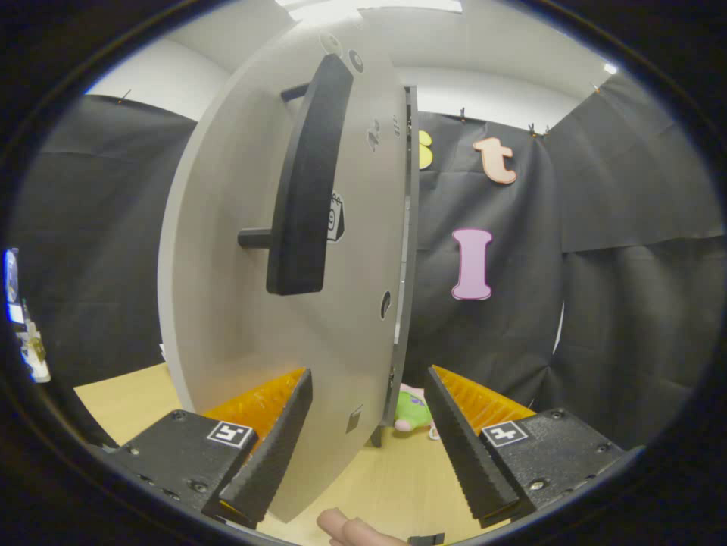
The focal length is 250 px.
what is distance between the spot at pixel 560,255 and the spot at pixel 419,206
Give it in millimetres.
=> 671 mm
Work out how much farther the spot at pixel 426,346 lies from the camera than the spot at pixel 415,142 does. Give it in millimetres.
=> 531 mm
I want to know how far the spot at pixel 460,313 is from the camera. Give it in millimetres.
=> 899 mm
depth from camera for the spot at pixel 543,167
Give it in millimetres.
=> 858 mm
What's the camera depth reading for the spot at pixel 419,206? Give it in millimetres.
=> 930 mm
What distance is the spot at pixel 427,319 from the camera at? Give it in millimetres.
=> 915 mm
